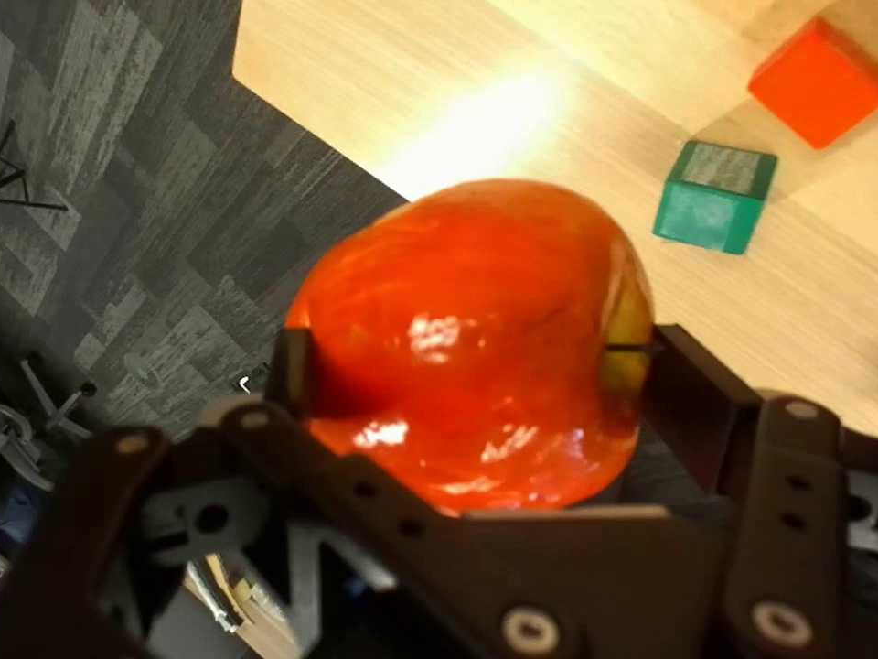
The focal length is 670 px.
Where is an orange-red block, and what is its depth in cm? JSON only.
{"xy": [820, 83], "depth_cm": 24.2}
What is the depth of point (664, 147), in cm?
30.4
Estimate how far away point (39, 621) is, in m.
0.075
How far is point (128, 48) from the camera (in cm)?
164.6
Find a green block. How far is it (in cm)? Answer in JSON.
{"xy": [722, 175], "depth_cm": 27.1}
